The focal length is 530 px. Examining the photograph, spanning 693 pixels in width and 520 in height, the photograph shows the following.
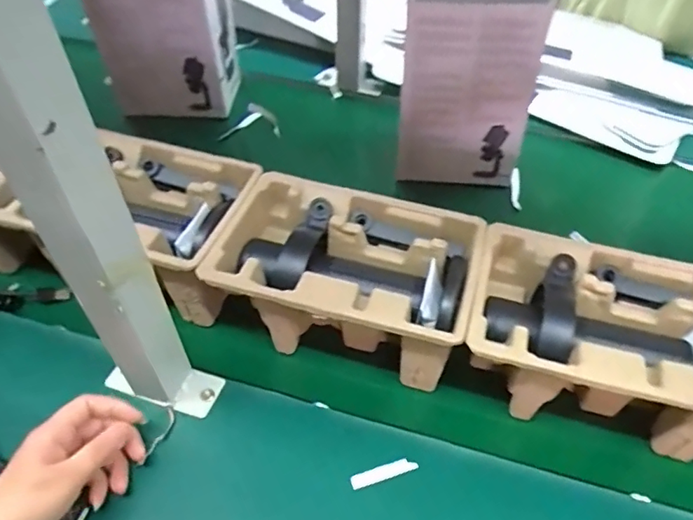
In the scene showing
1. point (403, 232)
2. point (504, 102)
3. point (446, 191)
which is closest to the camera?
point (403, 232)

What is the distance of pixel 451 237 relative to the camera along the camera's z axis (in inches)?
19.49

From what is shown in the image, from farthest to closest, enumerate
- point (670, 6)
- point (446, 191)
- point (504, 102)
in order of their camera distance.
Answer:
point (670, 6)
point (446, 191)
point (504, 102)

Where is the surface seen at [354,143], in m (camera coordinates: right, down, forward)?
(0.013, -0.178, 0.807)

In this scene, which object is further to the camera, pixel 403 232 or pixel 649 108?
pixel 649 108

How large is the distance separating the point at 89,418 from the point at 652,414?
0.47 meters

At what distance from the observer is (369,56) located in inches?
31.25

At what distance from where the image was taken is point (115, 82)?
2.871ft

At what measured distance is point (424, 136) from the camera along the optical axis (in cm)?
62.5

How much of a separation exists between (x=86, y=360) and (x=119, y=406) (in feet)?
0.31

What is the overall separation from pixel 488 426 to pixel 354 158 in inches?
18.82

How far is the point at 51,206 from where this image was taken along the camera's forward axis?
0.31 meters

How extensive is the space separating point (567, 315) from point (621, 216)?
1.401 ft

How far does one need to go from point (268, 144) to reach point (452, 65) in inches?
13.03

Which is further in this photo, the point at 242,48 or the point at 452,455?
the point at 242,48

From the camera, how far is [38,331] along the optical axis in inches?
20.94

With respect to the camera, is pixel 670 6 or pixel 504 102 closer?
pixel 504 102

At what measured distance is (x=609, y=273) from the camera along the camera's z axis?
0.45 meters

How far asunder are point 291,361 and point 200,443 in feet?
0.35

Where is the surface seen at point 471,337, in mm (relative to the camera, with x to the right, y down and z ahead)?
(96, 59, 398)

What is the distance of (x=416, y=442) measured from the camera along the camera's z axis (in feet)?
1.45

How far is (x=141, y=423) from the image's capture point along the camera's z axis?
1.444 feet

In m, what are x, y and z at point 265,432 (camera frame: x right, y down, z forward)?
(-0.069, 0.148, 0.459)
